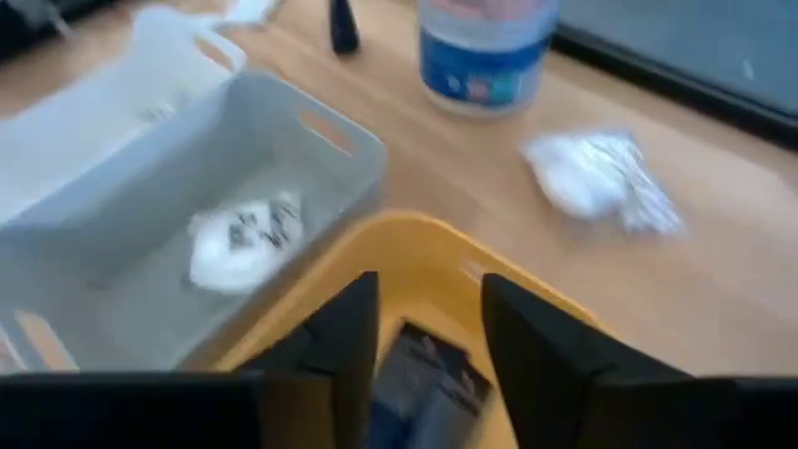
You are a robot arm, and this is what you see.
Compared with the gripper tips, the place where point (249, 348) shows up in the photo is lower.
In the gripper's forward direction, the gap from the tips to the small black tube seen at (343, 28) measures 334 mm.
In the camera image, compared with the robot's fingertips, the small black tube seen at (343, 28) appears higher.
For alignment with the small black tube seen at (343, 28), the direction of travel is left.
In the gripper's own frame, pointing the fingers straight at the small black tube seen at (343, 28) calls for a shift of 63 mm to the left and 95 mm up.
